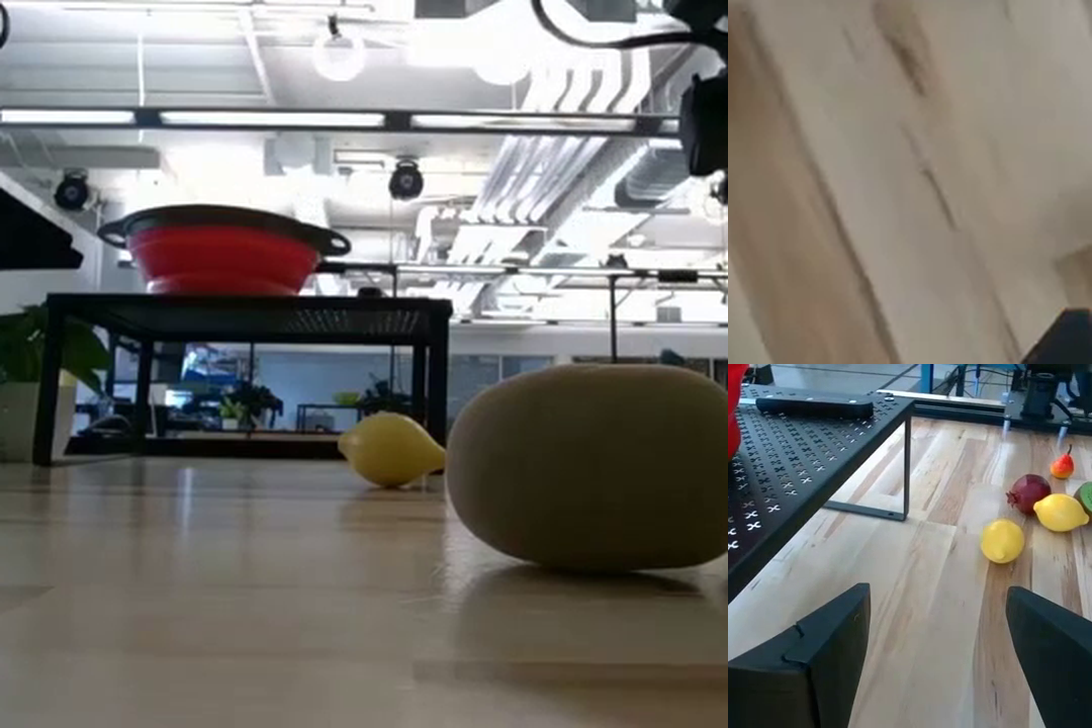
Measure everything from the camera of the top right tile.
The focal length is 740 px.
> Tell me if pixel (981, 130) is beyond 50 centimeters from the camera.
no
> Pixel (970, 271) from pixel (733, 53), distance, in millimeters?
96 millimeters
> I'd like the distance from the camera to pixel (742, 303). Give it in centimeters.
24.3 centimeters
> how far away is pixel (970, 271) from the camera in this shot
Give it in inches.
8.3 inches
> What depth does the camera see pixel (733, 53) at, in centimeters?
23.3 centimeters
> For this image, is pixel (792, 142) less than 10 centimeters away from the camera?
no
